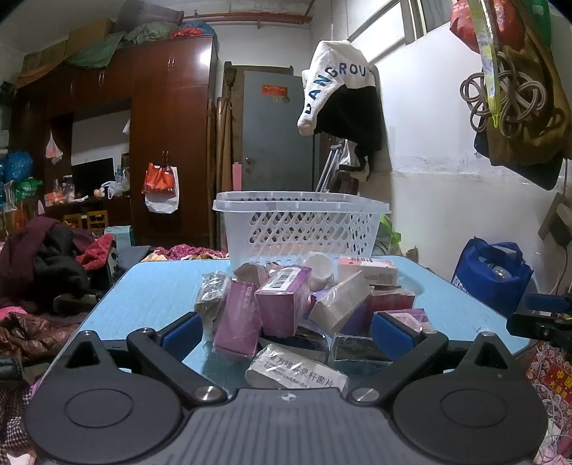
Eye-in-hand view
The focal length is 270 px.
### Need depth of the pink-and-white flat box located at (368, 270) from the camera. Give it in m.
0.279

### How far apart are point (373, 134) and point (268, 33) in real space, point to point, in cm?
231.8

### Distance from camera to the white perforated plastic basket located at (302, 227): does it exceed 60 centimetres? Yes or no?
no

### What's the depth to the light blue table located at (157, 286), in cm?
38.6

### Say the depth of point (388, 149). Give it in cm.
128.0

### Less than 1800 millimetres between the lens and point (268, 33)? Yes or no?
no

